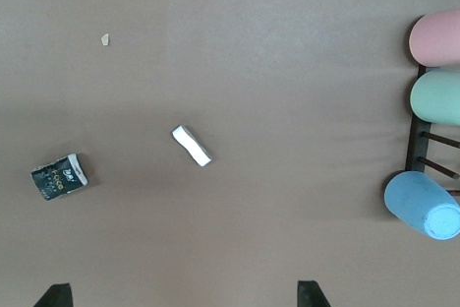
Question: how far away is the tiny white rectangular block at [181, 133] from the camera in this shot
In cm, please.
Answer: It's roughly 58.4 cm from the lens.

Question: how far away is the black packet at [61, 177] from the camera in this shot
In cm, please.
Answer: It's roughly 58.7 cm from the lens.

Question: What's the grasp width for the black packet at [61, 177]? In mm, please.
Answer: About 50 mm, judging by the image.

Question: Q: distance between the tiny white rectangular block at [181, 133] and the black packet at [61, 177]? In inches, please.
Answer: Estimated: 7.8 in.

